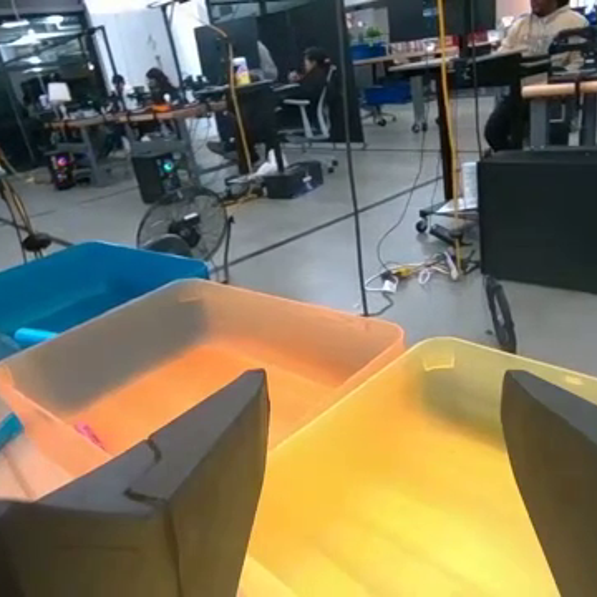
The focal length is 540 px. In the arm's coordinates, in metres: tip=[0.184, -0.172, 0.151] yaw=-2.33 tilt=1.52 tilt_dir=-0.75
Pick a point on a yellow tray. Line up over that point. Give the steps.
Yellow tray: pixel (476, 481)
Going straight down, the gripper lands: below the image
Error right in the image ~ 0.050 m
Error up in the image ~ 0.152 m
Image right, in the arm's axes = (cos(yaw), sin(yaw)) = (cos(-2.33), sin(-2.33)) = (-0.688, -0.725)
Image up, in the arm's axes = (-sin(yaw), cos(yaw)) = (0.725, -0.688)
Move = error right * image right + error up * image up = 0.050 * (-0.688, -0.725) + 0.152 * (0.725, -0.688) = (0.076, -0.141) m
Target = tip + move = (0.184, -0.172) + (0.076, -0.141) = (0.260, -0.313) m
Distance to move = sqrt(0.076**2 + (-0.141)**2) = 0.160 m
Lined up already (within 0.02 m)? 0.160 >= 0.02, so no
